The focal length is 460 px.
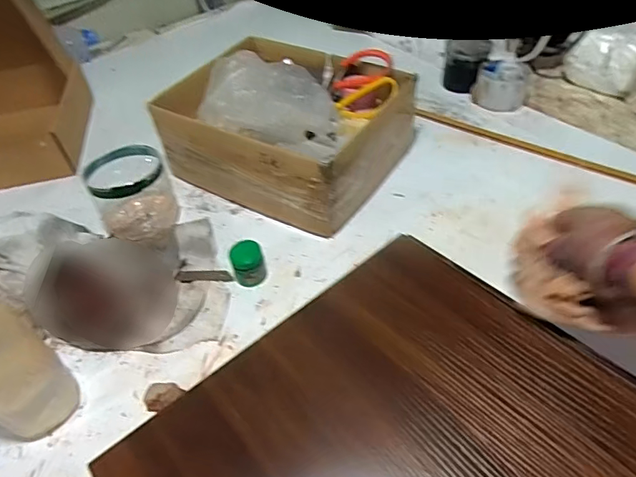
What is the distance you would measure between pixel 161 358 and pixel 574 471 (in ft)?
1.34

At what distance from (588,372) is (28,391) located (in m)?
0.53

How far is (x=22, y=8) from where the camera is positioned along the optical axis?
0.71m

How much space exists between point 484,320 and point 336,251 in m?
0.22

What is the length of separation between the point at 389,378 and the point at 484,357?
0.283 ft

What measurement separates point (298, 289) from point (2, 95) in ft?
2.71

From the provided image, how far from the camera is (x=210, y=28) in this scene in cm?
117.6

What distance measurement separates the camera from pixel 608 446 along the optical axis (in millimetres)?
356

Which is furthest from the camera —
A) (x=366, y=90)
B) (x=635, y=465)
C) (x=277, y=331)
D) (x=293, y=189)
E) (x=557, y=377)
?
(x=366, y=90)

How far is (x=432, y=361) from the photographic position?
41.4 cm

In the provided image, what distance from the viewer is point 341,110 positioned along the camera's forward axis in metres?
0.67

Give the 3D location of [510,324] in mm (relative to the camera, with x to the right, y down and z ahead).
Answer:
(178, 80, 431)

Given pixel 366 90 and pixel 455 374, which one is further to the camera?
pixel 366 90

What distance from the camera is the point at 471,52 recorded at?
0.84m

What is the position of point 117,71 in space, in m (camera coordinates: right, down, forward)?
(-0.461, -0.383, 1.063)

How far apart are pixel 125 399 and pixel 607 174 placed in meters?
0.69

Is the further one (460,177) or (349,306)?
(460,177)

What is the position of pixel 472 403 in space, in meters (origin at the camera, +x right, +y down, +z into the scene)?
(0.127, 0.137, 0.384)

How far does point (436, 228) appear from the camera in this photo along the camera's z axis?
24.58 inches

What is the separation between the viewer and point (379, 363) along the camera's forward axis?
1.381 ft

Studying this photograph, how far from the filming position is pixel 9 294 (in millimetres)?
544

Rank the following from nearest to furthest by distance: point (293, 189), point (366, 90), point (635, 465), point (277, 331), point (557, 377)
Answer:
point (635, 465) < point (557, 377) < point (277, 331) < point (293, 189) < point (366, 90)

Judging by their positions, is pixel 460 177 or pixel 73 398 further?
pixel 460 177
